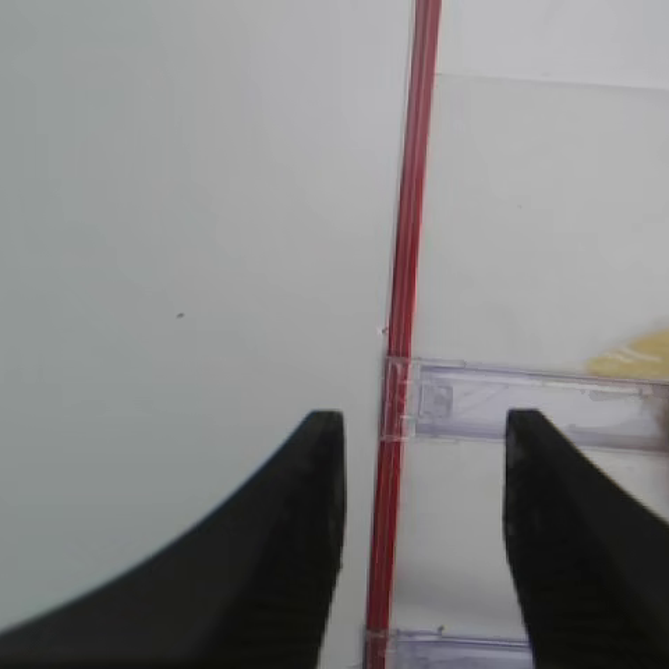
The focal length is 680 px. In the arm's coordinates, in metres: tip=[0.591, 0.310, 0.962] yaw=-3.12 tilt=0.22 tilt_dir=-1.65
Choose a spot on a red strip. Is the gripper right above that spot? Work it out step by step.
Red strip: at (378, 606)
Going straight down, the gripper lands at: (410, 301)
Error right in the picture ≈ -0.016 m
Error up in the picture ≈ -0.149 m
Picture right, in the arm's axes = (cos(yaw), sin(yaw)) = (cos(-3.12), sin(-3.12)) = (-1.000, -0.022)
Picture up, in the arm's axes = (-sin(yaw), cos(yaw)) = (0.022, -1.000)
Move = error right × picture right + error up × picture up = -0.016 × (-1.000, -0.022) + (-0.149) × (0.022, -1.000) = (0.013, 0.149) m
New position = tip + move = (0.591, 0.310) + (0.013, 0.149) = (0.604, 0.459) m
Length of the move = √(0.013² + 0.149²) = 0.150 m
Lined up (within 0.02 m)? 0.150 ≥ 0.02, so no
